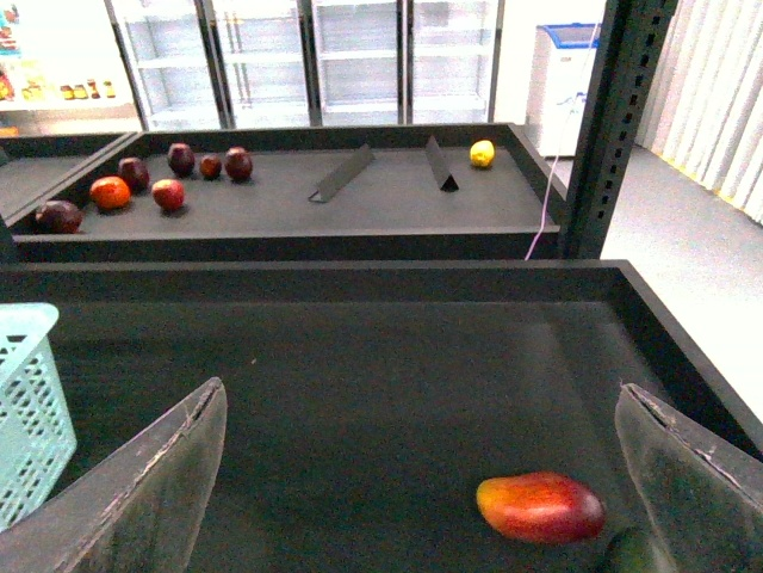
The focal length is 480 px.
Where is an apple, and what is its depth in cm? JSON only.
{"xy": [168, 191], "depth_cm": 114.6}
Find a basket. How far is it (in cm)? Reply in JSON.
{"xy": [38, 442], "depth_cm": 49.9}
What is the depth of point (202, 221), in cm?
110.7
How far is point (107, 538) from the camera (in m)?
0.062
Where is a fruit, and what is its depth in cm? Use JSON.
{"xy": [541, 506], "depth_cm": 46.1}
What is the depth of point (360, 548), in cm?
47.4
